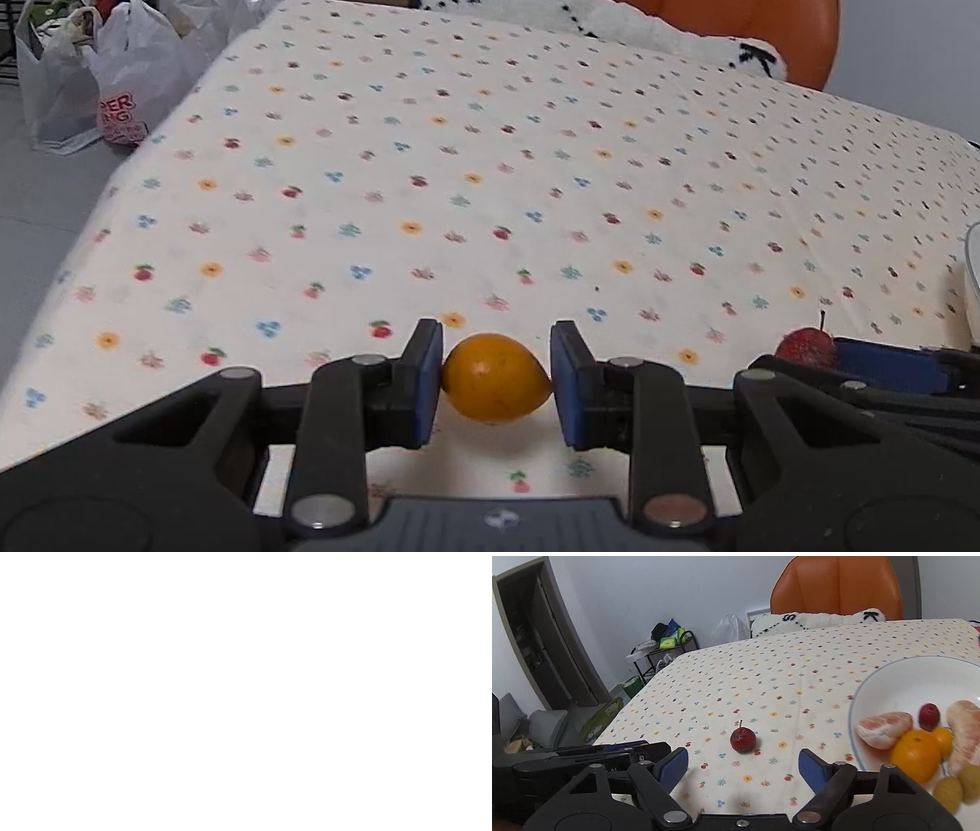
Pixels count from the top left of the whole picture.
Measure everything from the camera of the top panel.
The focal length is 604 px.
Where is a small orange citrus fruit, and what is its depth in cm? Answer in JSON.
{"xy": [496, 379], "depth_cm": 13.8}
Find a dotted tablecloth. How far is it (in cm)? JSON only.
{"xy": [507, 152], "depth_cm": 30.1}
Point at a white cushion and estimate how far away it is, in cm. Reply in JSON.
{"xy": [587, 14], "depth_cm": 69.8}
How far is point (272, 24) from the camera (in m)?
0.37
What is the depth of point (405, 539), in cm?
5.5
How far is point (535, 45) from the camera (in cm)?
42.3
